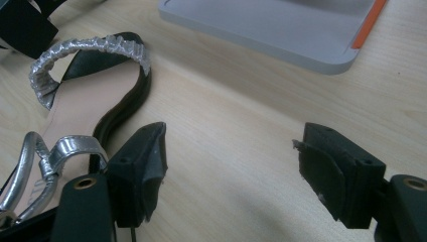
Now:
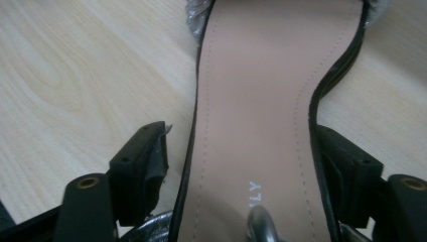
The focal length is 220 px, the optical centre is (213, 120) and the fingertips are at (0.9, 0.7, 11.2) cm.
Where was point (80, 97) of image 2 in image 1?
[27, 122]
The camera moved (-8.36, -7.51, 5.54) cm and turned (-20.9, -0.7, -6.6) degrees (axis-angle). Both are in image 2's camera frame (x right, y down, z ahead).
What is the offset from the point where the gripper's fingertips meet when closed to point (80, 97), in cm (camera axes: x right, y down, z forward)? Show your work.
In image 1: (27, 122)
Lens distortion: small
Corrected for the turn = (27, 122) rotated by (20.9, 0.7, 6.6) degrees = (22, 15)
Shift in y = 15 - 97 = -82 px
Pixels from centre = 15 - 120 = -105 px
Depth = (focal length × move down - pixels from centre × move ahead) / shift = (220 × (-7.51) - (-105) × 5.54) / (-82) = (-1652.2 - (-581.7)) / (-82) = -1070.5 / (-82) = 13.1 cm
Right of the camera = (x - centre x) × depth / focal length = (80 - 213) × 13.1 / 220 = -7.9 cm
Down from the camera = (y - centre y) × depth / focal length = (97 - 120) × 13.1 / 220 = -1.4 cm
Offset = (right, down, depth) - fingertips = (-7.9, -1.4, 13.1) - (0.9, 0.7, 11.2) = (-8.8, -2.1, 1.9) cm
Would closing now pinch that exact spot? no
